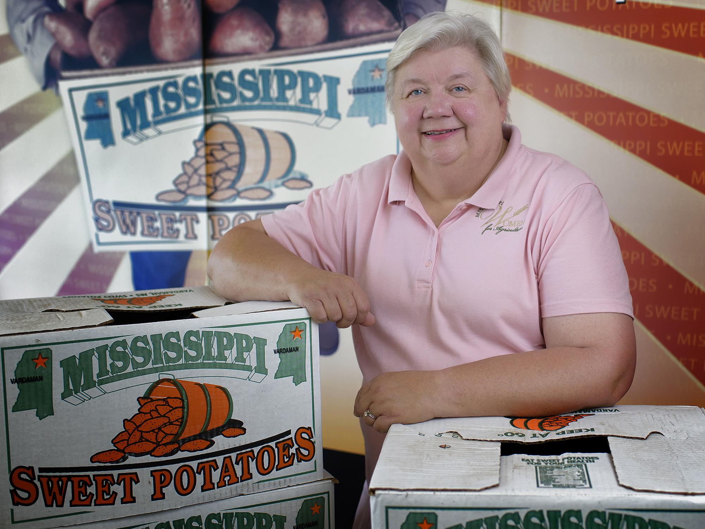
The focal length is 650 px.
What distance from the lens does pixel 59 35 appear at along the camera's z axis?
7.90ft

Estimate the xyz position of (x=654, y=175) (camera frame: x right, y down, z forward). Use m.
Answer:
(0.88, -0.26, 1.88)

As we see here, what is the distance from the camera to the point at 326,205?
4.89 ft

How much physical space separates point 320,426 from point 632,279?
4.19 ft

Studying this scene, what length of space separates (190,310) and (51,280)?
5.38ft

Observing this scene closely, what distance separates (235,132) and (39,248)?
0.86 metres

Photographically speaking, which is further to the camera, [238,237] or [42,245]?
[42,245]

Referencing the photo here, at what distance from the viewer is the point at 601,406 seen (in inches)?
41.8

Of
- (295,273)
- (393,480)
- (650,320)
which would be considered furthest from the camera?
(650,320)

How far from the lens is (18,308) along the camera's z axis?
109 cm

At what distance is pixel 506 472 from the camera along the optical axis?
0.77 m

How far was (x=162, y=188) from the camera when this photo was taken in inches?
99.6

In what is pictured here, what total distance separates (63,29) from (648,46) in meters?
2.02

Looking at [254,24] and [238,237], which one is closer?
[238,237]

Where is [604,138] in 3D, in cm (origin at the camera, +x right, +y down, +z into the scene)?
(76, -38, 196)

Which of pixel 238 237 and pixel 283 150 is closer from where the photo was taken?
pixel 238 237

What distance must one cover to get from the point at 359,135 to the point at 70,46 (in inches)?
44.6

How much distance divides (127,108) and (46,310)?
1606 mm

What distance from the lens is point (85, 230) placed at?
2498 mm

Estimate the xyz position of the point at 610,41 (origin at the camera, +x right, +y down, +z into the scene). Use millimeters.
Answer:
(760, -660, 1909)

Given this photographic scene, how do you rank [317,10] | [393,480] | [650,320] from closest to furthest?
[393,480], [650,320], [317,10]

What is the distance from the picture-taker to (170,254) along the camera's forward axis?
2556 mm

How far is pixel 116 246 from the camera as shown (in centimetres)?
253
